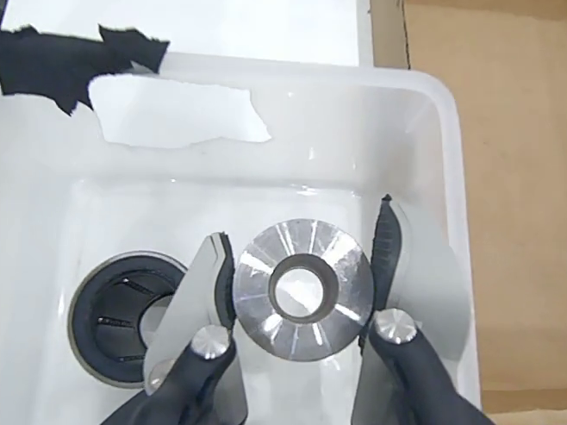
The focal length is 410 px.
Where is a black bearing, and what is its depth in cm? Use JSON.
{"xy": [112, 324], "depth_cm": 16.6}
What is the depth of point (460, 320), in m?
0.10
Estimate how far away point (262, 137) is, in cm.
20.0
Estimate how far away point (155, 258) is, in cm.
16.2
